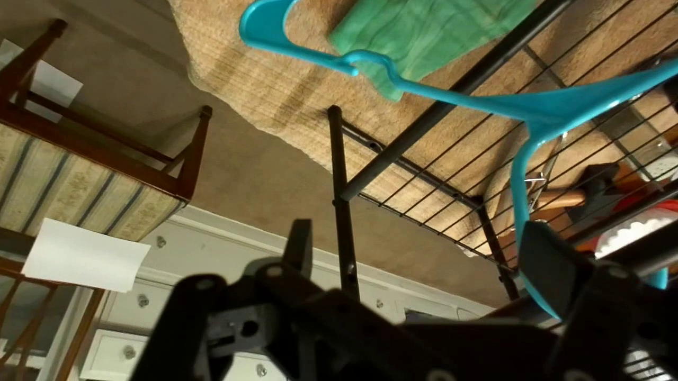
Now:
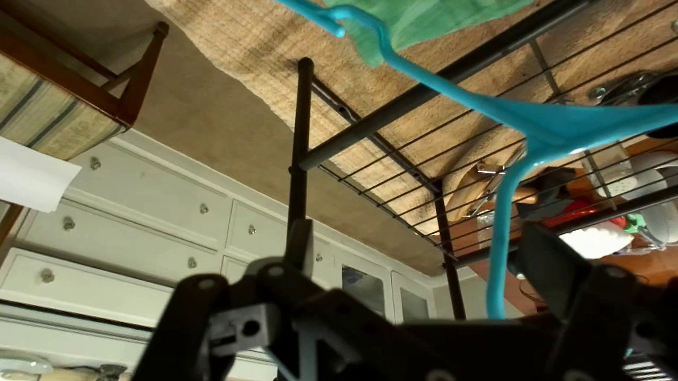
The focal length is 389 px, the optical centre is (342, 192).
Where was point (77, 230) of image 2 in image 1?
[151, 306]
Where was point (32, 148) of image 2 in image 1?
[108, 235]
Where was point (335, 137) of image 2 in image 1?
[367, 166]
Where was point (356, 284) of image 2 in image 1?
hidden
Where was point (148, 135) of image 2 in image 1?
[203, 208]
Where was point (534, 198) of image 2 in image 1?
[582, 199]
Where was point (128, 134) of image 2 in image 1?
[187, 210]
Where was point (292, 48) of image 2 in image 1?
[320, 100]
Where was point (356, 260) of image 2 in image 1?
[418, 302]
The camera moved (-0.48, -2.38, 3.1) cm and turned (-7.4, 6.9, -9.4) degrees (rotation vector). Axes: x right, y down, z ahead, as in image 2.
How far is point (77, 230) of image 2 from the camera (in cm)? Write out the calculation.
Same point in image 1: (151, 306)
Lens distortion: small
Corrected for the turn = (151, 306) rotated by (7.4, -6.9, 9.4) degrees = (82, 222)
Shift in y = 222 - 230 = -8 px, too small to triangulate
Depth ≈ 127.8 cm
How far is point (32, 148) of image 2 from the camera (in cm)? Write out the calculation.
Same point in image 1: (108, 235)
Lens distortion: small
Corrected for the turn = (108, 235) rotated by (7.4, -6.9, 9.4) degrees = (39, 140)
Shift in y = 140 - 148 = -8 px, too small to triangulate
Depth ≈ 102.4 cm
